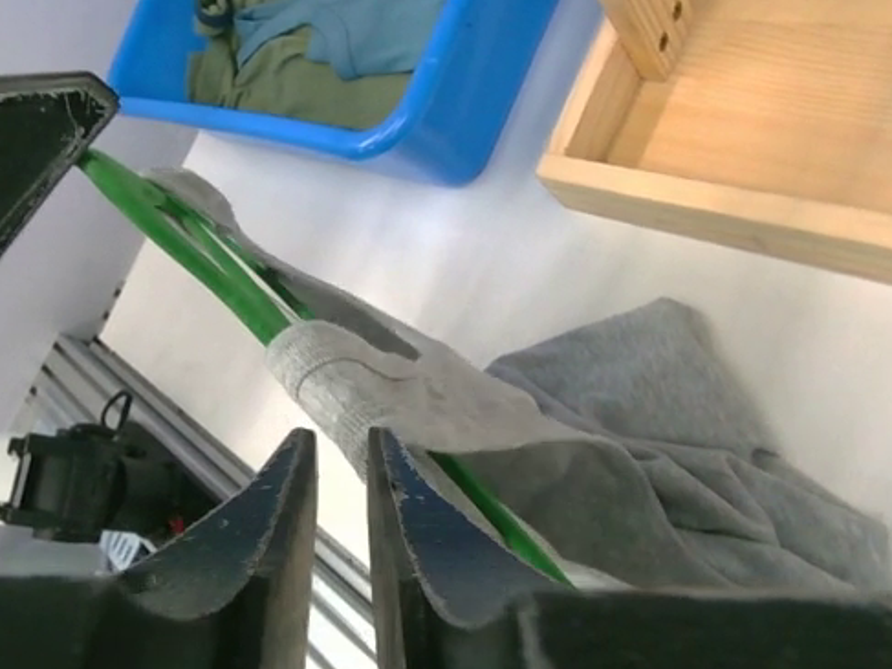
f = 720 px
Which way along the image's horizontal axis does the blue bin at [438, 140] need to go to meet the grey fabric at [658, 429]? Reply with left or right. Answer: right
With respect to the picture, does the blue bin at [438, 140] head down or up to reach the grey fabric at [658, 429]? Answer: down
Would going 30 centimeters forward take the gripper's fingertips beyond the grey fabric at [658, 429]? (Y/N) Answer: Y
